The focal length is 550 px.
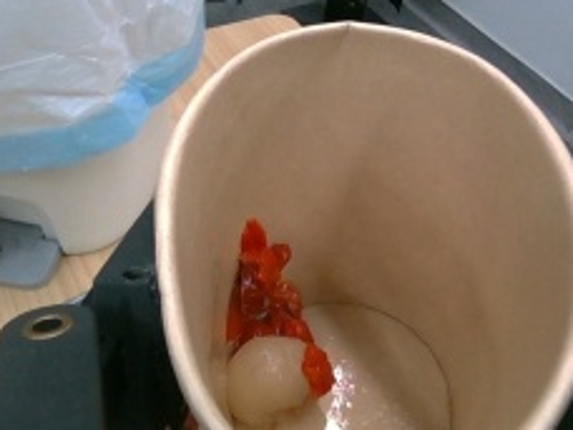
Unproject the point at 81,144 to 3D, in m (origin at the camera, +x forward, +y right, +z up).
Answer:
(0.313, -0.117, 0.040)

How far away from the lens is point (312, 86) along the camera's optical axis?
4.03 inches

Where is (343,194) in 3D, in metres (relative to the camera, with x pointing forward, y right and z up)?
(0.133, 0.014, 0.005)

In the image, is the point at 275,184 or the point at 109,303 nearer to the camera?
the point at 109,303

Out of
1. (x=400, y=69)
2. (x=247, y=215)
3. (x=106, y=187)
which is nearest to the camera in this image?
(x=400, y=69)

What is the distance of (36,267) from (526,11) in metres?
1.529

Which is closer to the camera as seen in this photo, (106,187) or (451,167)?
(451,167)

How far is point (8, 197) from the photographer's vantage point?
37.7cm

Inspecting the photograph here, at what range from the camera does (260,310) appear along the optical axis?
119 mm

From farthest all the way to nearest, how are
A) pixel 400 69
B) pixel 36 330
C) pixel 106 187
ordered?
pixel 106 187 > pixel 400 69 > pixel 36 330

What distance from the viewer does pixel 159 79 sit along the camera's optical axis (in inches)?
13.54

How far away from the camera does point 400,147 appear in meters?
0.114

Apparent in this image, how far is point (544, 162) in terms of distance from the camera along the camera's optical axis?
0.264 feet

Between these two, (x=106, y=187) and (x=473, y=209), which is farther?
(x=106, y=187)

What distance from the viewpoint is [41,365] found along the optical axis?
0.203 feet

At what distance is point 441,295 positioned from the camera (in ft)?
0.422

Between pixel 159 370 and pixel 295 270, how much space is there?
0.260 feet

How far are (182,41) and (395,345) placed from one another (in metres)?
0.256

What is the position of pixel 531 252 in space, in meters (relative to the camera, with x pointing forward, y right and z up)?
(0.085, 0.038, -0.006)

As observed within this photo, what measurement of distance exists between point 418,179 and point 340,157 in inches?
0.71

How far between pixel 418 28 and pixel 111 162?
1604 mm

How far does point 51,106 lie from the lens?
0.950 feet
